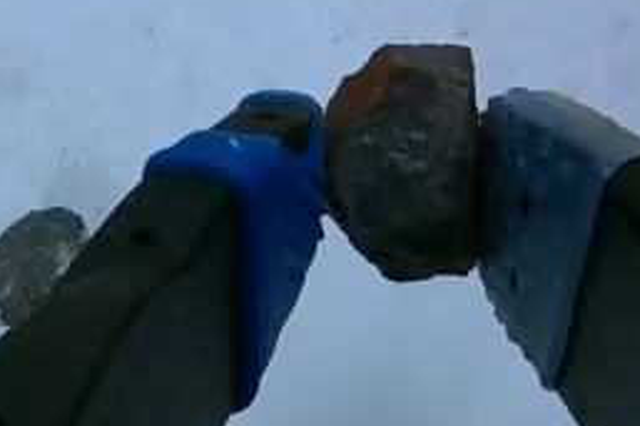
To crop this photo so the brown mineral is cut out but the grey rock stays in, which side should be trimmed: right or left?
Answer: right
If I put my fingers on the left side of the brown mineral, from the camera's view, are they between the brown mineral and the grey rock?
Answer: yes
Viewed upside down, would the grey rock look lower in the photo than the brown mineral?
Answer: no
